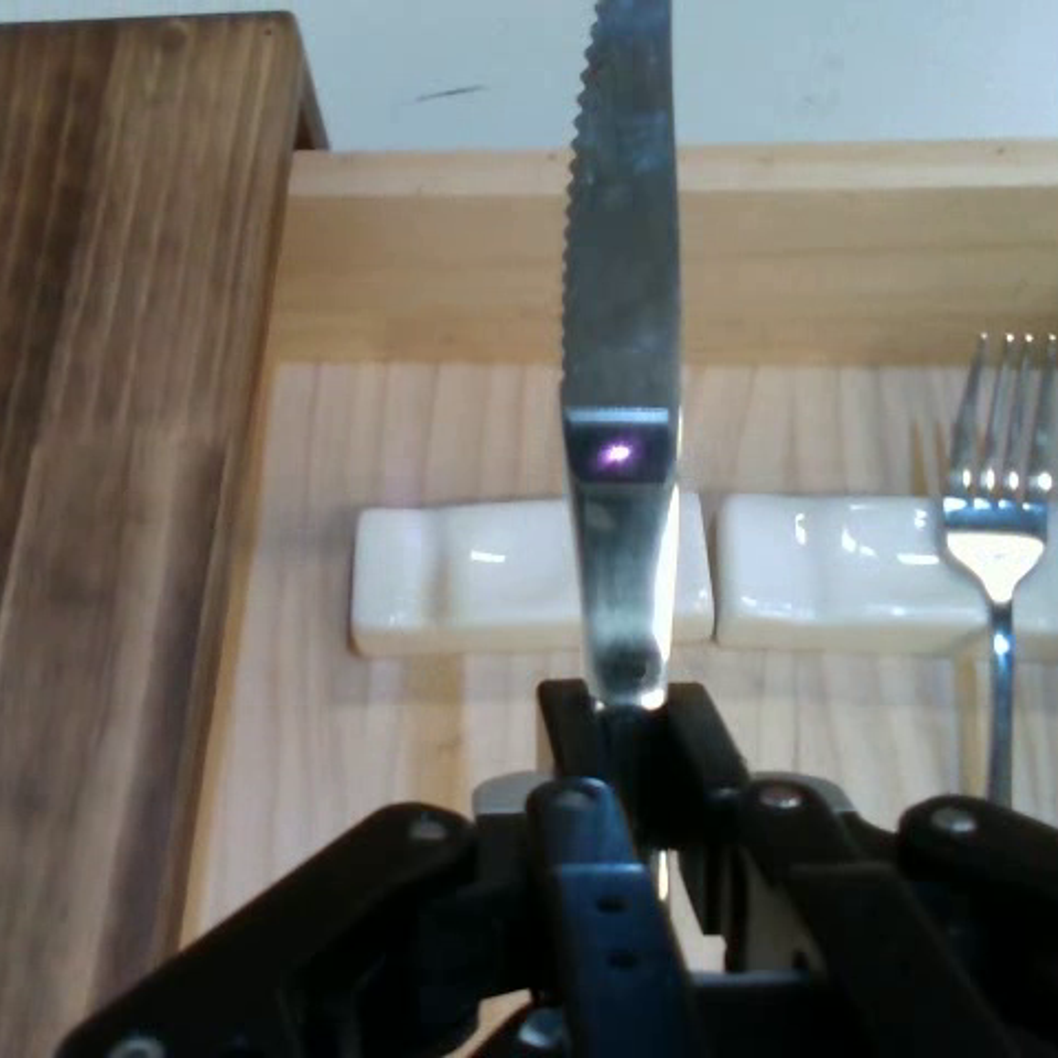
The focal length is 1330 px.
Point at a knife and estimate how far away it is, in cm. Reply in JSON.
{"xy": [622, 208], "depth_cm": 15.2}
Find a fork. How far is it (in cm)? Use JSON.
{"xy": [999, 450], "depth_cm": 37.8}
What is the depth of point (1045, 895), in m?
0.122
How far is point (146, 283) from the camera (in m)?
0.339
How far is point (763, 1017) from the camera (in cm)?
10.5
